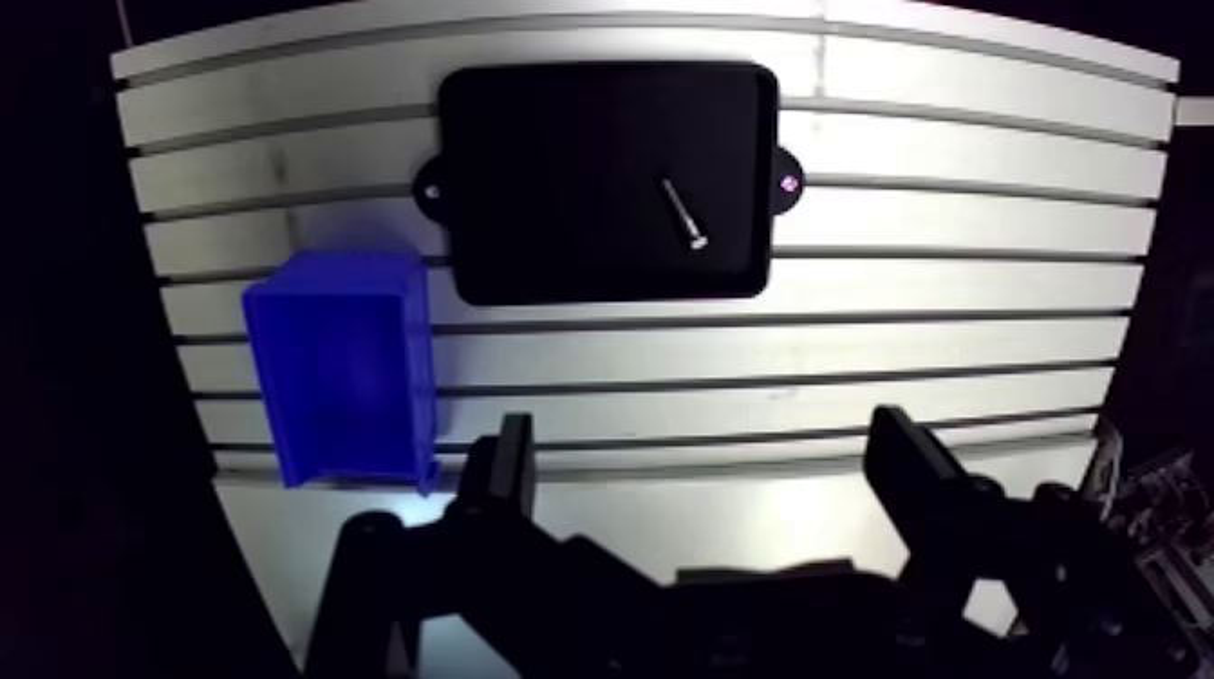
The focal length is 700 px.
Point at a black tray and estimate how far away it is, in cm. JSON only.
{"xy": [541, 179], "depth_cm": 41.3}
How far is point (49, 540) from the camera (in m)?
1.63
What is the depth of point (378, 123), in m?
0.40
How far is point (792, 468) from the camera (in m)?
0.52
